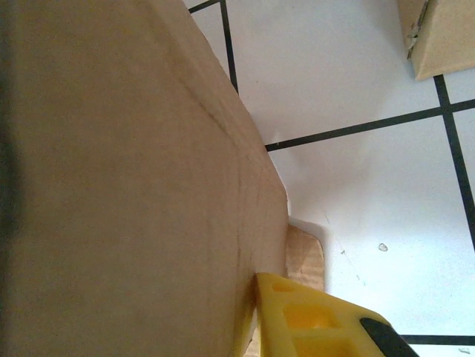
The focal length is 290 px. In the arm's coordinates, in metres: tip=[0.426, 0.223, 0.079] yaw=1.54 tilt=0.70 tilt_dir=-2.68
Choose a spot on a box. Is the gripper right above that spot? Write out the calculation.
Box: at (438, 26)
Spot straight below the gripper: (289, 264)
Error right in the picture ≈ 0.067 m
Error up in the picture ≈ 0.090 m
Picture right, in the arm's axes = (cos(yaw), sin(yaw)) = (cos(1.54), sin(1.54)) = (0.031, 1.000)
Picture up, in the arm's axes = (-sin(yaw), cos(yaw)) = (-1.000, 0.031)
Move = error right · picture right + error up · picture up = 0.067 · (0.031, 1.000) + 0.090 · (-1.000, 0.031) = (-0.088, 0.070) m
Goal = tip + move = (0.426, 0.223) + (-0.088, 0.070) = (0.338, 0.293) m
Length of the move = √((-0.088)² + 0.070²) = 0.112 m
Lined up (within 0.02 m)? 0.112 ≥ 0.02, so no
